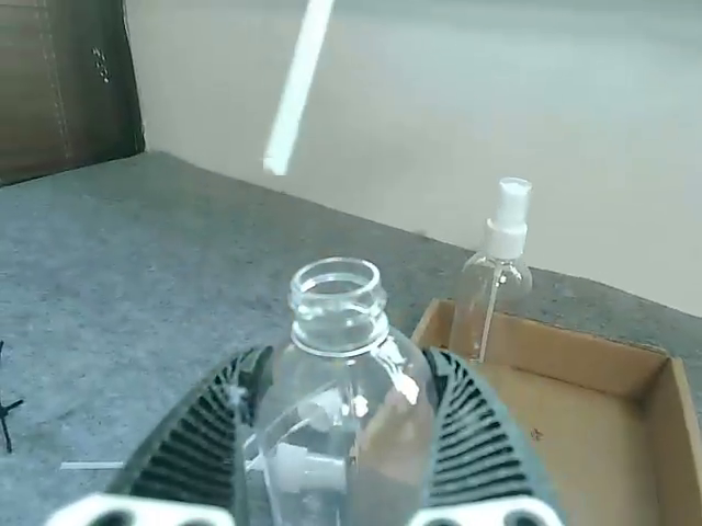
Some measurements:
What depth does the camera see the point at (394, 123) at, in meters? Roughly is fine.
0.50m
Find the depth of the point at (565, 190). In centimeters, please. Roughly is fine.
43cm
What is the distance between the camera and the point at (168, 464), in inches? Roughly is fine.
3in
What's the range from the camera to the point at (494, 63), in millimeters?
427mm
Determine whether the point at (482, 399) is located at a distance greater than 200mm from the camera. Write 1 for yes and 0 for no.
0
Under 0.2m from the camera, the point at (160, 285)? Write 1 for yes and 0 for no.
0
